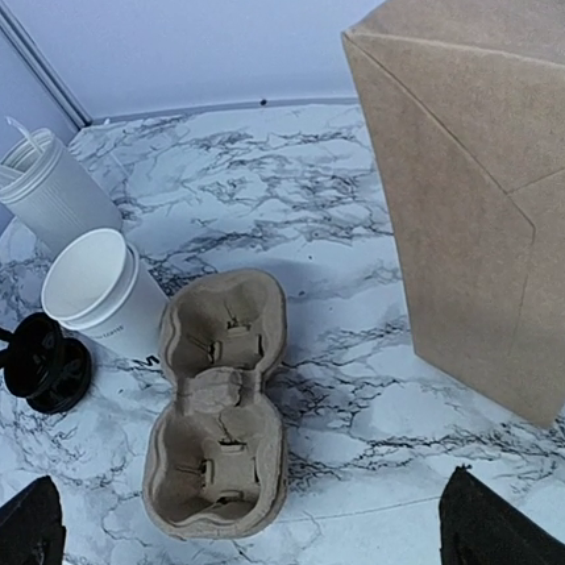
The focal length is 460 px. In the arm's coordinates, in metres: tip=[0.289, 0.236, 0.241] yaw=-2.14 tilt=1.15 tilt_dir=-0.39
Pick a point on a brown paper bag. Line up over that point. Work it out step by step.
Brown paper bag: pixel (516, 84)
Where the gripper would land: (377, 548)
Offset right in the picture ≈ 0.093 m
Offset up in the picture ≈ 0.093 m
Picture right, in the arm's axes = (cos(yaw), sin(yaw)) = (cos(-2.14), sin(-2.14)) = (-0.539, -0.842)
Picture up, in the arm's axes = (-sin(yaw), cos(yaw)) = (0.842, -0.539)
Move = offset right · picture right + offset up · picture up = 0.093 · (-0.539, -0.842) + 0.093 · (0.842, -0.539) = (0.028, -0.128) m
Target = tip + move = (0.289, 0.236) + (0.028, -0.128) = (0.317, 0.108) m
Distance to move = √(0.028² + (-0.128)²) = 0.131 m
Already lined up (within 0.02 m)? 0.131 ≥ 0.02, so no
